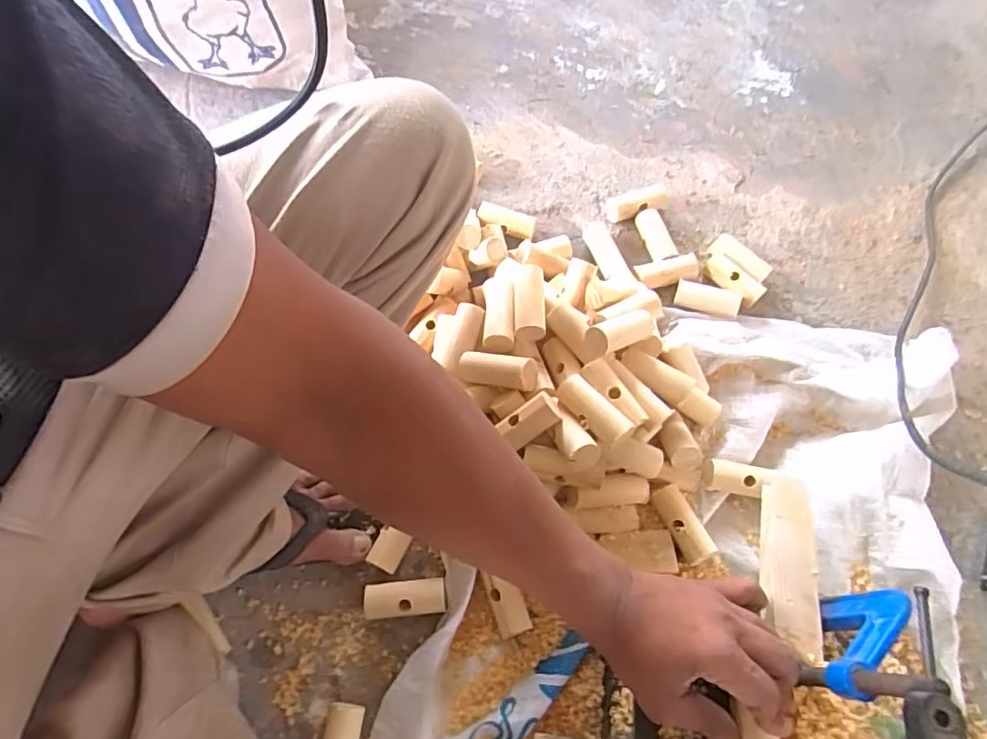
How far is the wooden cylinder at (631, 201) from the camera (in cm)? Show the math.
Endpoints: (604, 212), (667, 192)
Physical size ≈ 8.7 cm
Size in the image = √((667 - 604)² + (212 - 192)²) = 66 px
Focal length ≈ 570 px
Distance = focal length · physical size / size in the image = 570 · 8.7 / 66 = 75.1 cm
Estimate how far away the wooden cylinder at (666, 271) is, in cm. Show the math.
Endpoints: (638, 279), (699, 265)
Physical size ≈ 7.7 cm
Size in the image = √((699 - 638)² + (279 - 265)²) = 63 px
Distance = focal length · physical size / size in the image = 570 · 7.7 / 63 = 69.7 cm
